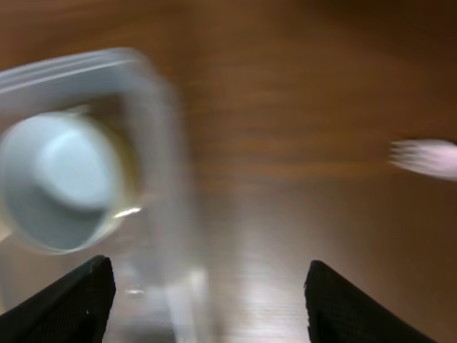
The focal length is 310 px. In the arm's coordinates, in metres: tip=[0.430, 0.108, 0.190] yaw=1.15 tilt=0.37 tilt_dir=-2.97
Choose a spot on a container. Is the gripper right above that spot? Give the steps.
Container: at (106, 80)
Spot straight below the gripper: (252, 182)
Error right in the picture ≈ -0.145 m
Error up in the picture ≈ 0.096 m
Picture right, in the arm's axes = (cos(yaw), sin(yaw)) = (cos(1.15), sin(1.15)) = (0.408, 0.913)
Picture up, in the arm's axes = (-sin(yaw), cos(yaw)) = (-0.913, 0.408)
Move = error right × picture right + error up × picture up = -0.145 × (0.408, 0.913) + 0.096 × (-0.913, 0.408) = (-0.147, -0.093) m
Target = tip + move = (0.430, 0.108) + (-0.147, -0.093) = (0.283, 0.015) m
Length of the move = √((-0.147)² + (-0.093)²) = 0.174 m
Lined up (within 0.02 m)? 0.174 ≥ 0.02, so no
